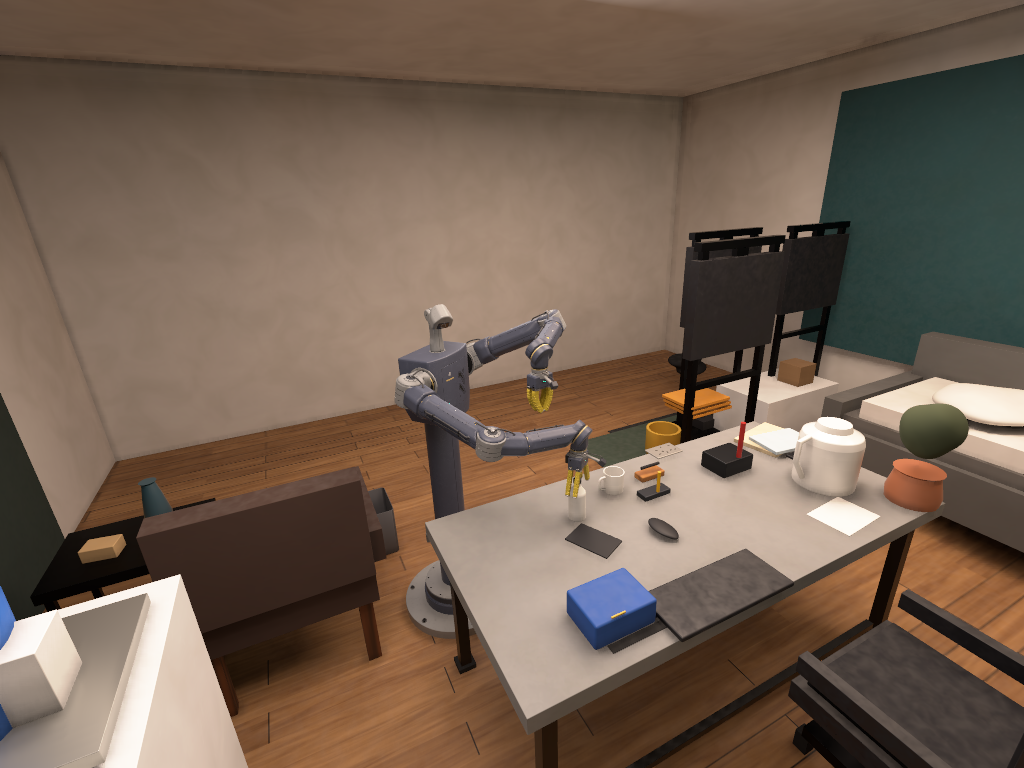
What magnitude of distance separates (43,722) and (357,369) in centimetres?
412.3

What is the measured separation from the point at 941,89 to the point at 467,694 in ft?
15.997

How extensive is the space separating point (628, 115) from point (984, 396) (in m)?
4.192

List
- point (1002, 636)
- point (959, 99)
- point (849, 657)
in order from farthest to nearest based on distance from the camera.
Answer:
point (959, 99) > point (1002, 636) > point (849, 657)

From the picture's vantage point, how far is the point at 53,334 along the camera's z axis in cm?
354.8

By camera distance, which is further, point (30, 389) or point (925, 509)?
point (30, 389)

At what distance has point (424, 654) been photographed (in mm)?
2269

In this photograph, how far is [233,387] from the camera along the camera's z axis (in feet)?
14.481

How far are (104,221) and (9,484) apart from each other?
2180 millimetres

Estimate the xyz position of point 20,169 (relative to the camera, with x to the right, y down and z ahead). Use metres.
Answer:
(-3.442, -1.502, 3.402)

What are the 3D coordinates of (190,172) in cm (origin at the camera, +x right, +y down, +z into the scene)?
(-252.5, -166.1, 381.5)

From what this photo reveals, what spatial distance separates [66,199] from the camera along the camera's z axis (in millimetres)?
3551

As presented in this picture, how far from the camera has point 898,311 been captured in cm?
392.2

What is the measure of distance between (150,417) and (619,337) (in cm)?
499.5

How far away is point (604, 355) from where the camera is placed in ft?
20.250

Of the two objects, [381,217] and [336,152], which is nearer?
[336,152]

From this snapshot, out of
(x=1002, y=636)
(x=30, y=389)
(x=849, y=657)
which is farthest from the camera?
(x=30, y=389)

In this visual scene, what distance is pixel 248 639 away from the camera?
6.294ft

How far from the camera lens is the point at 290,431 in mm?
4616

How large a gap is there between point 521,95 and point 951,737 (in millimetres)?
5217

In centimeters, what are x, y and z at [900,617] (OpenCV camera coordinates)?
(188.7, 113.4, 235.9)

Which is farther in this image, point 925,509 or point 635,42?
point 635,42

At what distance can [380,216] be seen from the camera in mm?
4519
